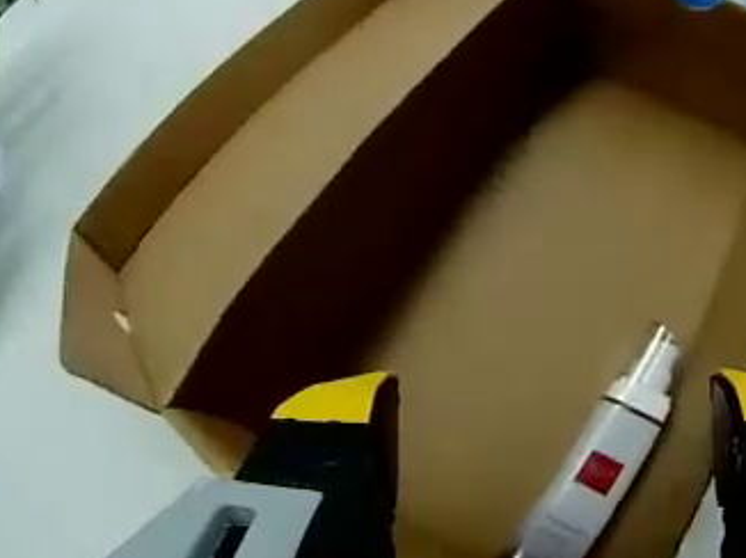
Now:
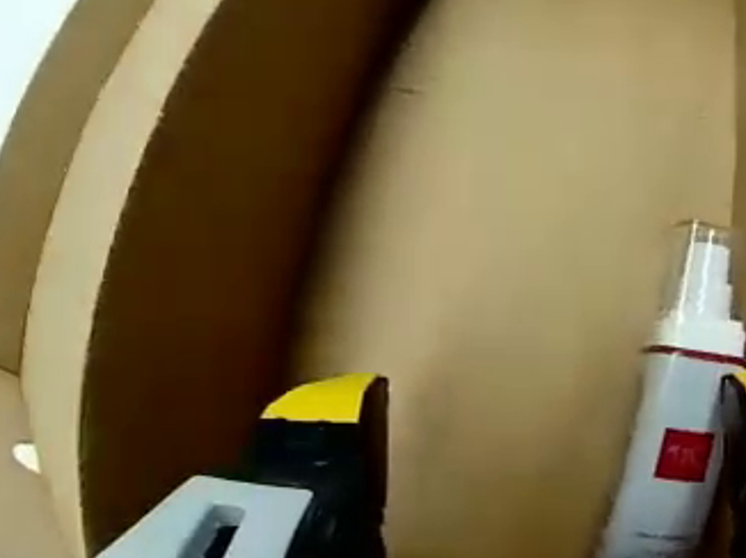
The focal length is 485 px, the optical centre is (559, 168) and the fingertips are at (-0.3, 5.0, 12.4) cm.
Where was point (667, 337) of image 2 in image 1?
[615, 392]
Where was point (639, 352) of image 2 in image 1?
[597, 406]
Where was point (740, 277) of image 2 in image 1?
[679, 371]
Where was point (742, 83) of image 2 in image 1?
[736, 239]
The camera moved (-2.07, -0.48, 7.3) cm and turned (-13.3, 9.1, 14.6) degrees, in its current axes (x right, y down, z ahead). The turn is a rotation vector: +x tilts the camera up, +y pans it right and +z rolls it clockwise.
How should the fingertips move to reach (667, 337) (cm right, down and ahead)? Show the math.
In image 1: (615, 392)
Lens distortion: too large to triangulate
Estimated depth ≈ 12.9 cm
Right of the camera ≈ 3.0 cm
Down from the camera ≈ 4.8 cm
From the fingertips = (right, down, depth) − fingertips = (3.0, 4.8, 12.9) − (-0.3, 5.0, 12.4) = (3.3, -0.2, 0.5) cm
Between the fingers? maybe
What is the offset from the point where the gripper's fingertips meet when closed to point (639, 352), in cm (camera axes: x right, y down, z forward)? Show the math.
In image 1: (597, 406)
Lens distortion: too large to triangulate
Estimated depth ≈ 15.1 cm
Right of the camera ≈ 2.7 cm
Down from the camera ≈ 6.1 cm
From the fingertips = (right, down, depth) − fingertips = (2.7, 6.1, 15.1) − (-0.3, 5.0, 12.4) = (3.0, 1.1, 2.7) cm
Between the fingers? no
